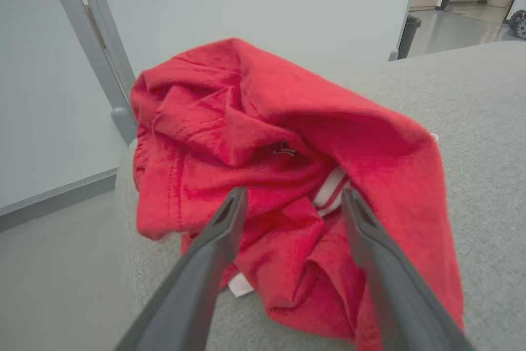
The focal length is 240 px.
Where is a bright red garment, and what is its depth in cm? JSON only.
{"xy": [253, 126], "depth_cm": 11.1}
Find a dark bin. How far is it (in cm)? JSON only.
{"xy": [413, 22], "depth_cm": 99.3}
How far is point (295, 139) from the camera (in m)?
0.114
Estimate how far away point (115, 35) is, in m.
0.493
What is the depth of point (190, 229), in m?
0.111
